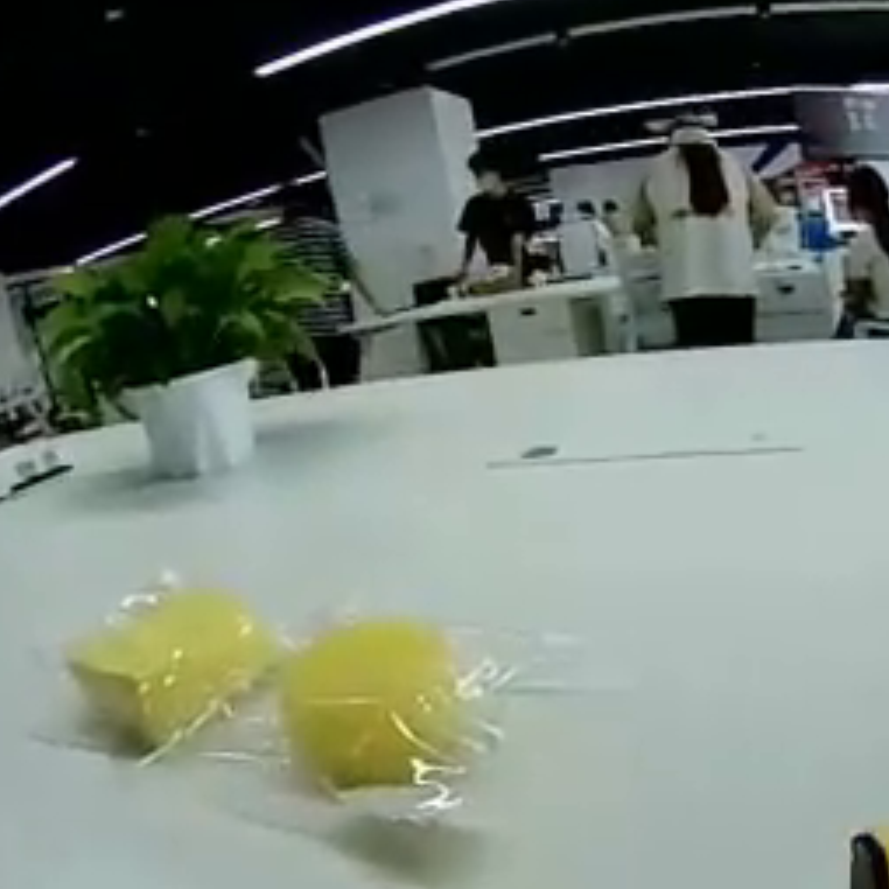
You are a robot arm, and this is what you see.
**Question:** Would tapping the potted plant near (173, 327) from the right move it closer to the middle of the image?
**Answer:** no

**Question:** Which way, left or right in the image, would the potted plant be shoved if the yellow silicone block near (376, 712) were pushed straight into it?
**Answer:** left

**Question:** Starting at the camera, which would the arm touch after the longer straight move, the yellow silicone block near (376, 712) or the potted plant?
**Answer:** the potted plant

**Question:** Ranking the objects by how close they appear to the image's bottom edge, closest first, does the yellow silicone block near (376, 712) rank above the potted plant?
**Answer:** yes

